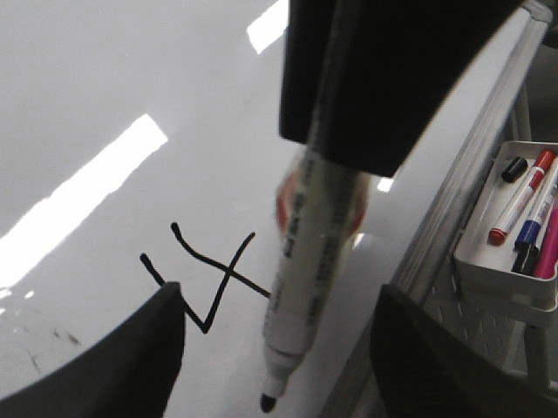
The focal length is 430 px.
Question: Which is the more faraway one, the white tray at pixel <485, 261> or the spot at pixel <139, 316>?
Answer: white tray at pixel <485, 261>

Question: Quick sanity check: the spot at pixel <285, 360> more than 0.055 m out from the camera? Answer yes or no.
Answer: yes

